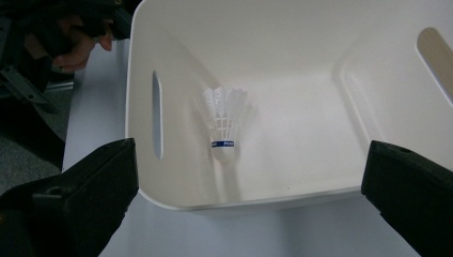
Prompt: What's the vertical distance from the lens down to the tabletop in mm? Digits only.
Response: 273

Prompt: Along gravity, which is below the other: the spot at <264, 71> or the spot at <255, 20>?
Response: spot at <264, 71>

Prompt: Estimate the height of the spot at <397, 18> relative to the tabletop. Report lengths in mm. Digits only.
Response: 93

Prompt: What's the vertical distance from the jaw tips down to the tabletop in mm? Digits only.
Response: 167

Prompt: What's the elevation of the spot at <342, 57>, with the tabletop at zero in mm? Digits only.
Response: 28

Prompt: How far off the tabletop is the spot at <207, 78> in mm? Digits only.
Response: 25

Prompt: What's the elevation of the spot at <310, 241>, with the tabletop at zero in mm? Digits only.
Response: 0

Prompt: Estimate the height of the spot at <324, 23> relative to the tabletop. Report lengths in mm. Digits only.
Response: 79

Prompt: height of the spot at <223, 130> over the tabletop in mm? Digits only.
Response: 18

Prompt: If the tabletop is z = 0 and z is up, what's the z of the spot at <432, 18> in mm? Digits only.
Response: 112

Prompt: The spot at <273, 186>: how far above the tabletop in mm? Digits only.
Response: 0

